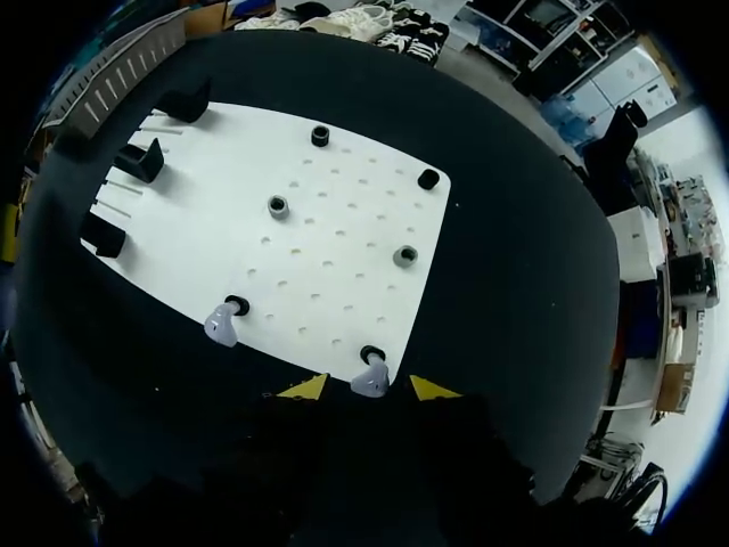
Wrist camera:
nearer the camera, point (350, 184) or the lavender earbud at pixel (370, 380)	the lavender earbud at pixel (370, 380)
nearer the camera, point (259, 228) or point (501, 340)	point (259, 228)
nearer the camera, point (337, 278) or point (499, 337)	point (337, 278)
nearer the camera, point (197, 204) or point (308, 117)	point (197, 204)
